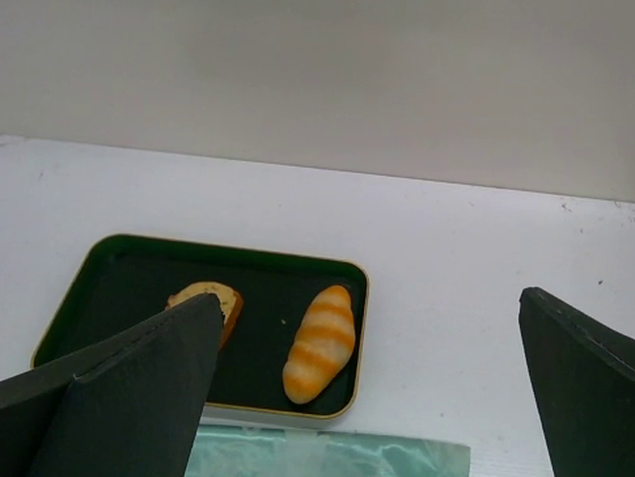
Q: will need to grip the orange bread roll near x=325, y=338, how wide is it
A: Around 5.6 centimetres
Q: how long is the orange bread roll near x=325, y=338
A: Around 12.5 centimetres
Q: Can you tell how far the dark tray near x=125, y=283 is from the camera?
A: Around 57.1 centimetres
